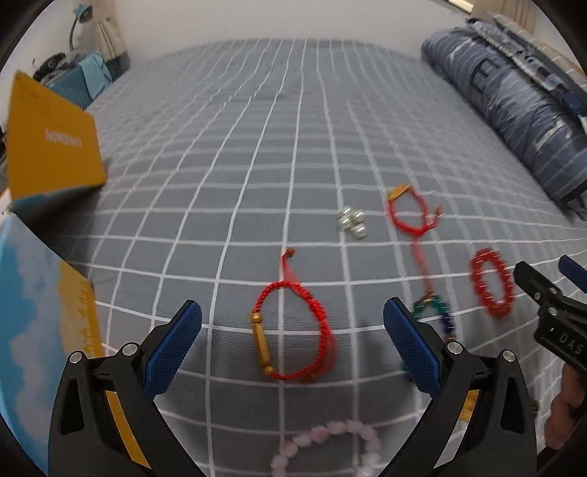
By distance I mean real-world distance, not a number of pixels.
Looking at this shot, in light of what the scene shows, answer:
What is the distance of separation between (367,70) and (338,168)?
571 mm

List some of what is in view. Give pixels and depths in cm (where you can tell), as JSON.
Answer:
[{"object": "grey checked bed", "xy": [256, 146], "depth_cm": 28.0}, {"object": "open yellow-and-blue cardboard box", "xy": [48, 293]}, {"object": "gold tube bead", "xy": [262, 345], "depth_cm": 13.7}]

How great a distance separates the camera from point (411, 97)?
1.523 feet

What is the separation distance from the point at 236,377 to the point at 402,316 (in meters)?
0.110

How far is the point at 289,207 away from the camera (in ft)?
0.701

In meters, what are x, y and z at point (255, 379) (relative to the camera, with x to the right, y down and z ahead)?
(-0.024, 0.091, 0.127)

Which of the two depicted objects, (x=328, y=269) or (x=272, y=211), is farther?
(x=272, y=211)

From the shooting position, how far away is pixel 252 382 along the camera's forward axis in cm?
12.6

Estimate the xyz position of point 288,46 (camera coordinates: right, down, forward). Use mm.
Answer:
(-14, -739, 621)

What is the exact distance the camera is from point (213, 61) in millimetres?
564

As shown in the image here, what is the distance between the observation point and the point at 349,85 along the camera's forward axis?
463 mm

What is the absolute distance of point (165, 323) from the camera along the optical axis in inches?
5.68

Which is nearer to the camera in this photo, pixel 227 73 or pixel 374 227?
pixel 374 227

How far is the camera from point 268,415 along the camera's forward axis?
11.4cm

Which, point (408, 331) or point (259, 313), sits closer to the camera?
point (408, 331)

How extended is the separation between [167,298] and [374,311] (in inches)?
6.32

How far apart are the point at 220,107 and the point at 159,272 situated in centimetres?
35.4

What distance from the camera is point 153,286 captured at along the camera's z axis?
6.32 inches
